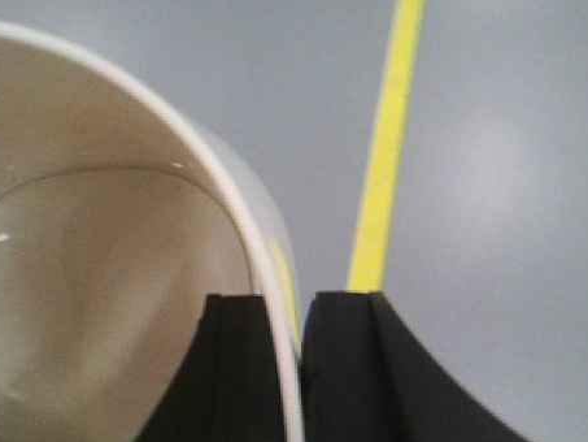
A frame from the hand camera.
As the crow flies, the white bin at [62, 264] to point [39, 100] is 0.06 metres.
As the crow flies, point [427, 295] to point [449, 155] is 0.29 metres.
As the crow flies, point [567, 144] to point [467, 109] is 0.21 metres.
As the crow flies, point [539, 325] to point [43, 438] is 1.21 metres.
Of point [449, 155] and the white bin at [62, 264], the camera is closer to the white bin at [62, 264].
In this photo, of point [567, 144] and point [39, 100], the more distant one is point [567, 144].
The distance between the lens and point [43, 438] is 0.20 metres.
